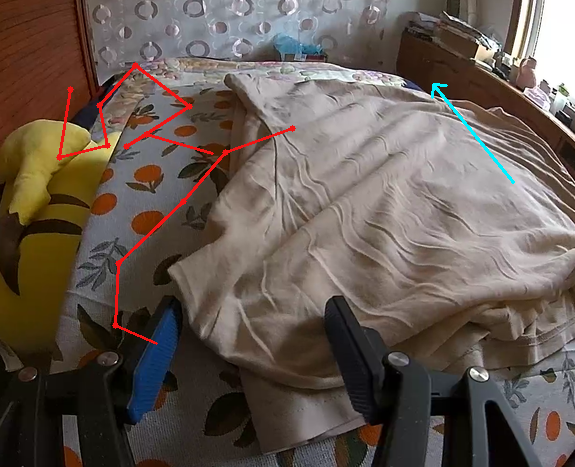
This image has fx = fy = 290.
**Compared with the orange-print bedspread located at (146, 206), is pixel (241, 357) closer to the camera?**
yep

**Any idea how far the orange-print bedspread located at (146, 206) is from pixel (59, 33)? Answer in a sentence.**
The actual distance between the orange-print bedspread located at (146, 206) and pixel (59, 33) is close to 37.2 inches.

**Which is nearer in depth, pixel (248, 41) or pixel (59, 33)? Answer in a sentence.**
Comparing how far pixel (248, 41) and pixel (59, 33) are from the camera, the nearer is pixel (59, 33).

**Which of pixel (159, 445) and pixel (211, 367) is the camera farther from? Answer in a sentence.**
Comparing pixel (159, 445) with pixel (211, 367), the object at greater depth is pixel (211, 367).

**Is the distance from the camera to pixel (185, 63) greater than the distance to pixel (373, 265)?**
yep

